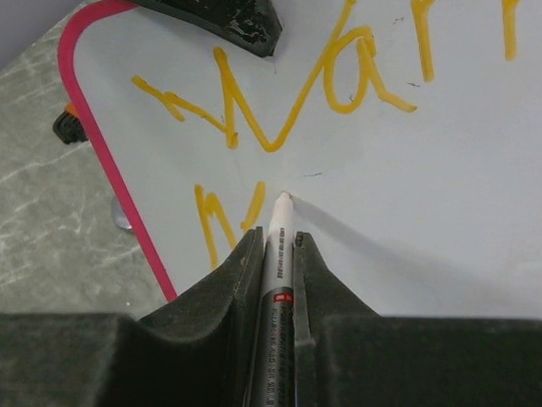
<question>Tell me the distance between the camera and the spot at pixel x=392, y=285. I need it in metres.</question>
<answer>Estimated at 0.206 m.</answer>
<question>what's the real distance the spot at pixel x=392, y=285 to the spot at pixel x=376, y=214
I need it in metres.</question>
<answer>About 0.040 m, straight-line.</answer>
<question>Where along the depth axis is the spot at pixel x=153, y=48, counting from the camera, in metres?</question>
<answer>Depth: 0.169 m.</answer>
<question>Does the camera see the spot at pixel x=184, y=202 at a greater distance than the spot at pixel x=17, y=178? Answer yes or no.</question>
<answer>No</answer>
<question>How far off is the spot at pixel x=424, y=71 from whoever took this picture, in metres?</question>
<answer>Looks like 0.161 m.</answer>
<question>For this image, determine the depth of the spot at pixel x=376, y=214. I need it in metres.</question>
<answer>Roughly 0.190 m.</answer>
